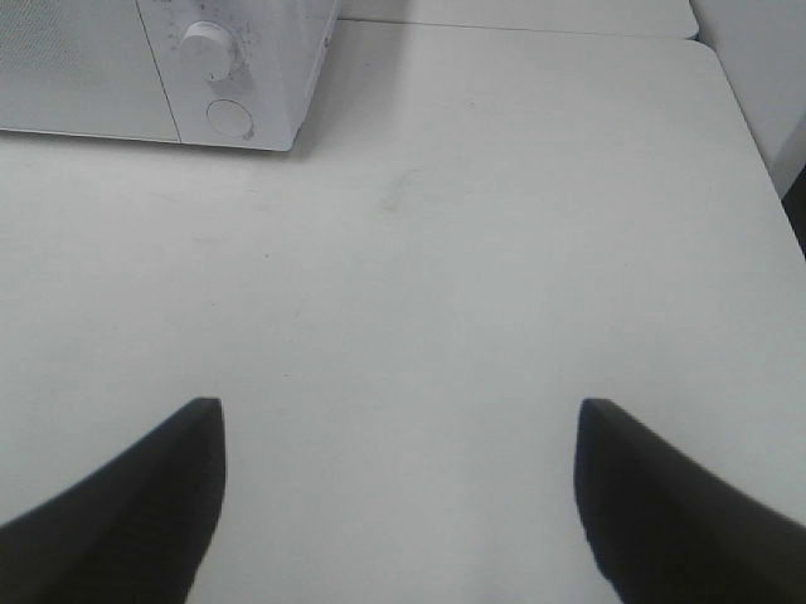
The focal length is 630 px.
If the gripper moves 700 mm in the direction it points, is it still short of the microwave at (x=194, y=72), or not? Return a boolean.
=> false
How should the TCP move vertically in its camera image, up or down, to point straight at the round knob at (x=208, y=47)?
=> up
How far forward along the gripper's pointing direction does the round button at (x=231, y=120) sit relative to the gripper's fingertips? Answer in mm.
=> 413
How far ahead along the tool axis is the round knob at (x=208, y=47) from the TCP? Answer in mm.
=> 362
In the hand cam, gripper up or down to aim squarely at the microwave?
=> up
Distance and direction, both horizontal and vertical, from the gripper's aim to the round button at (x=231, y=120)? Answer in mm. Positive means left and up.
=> (127, 11)
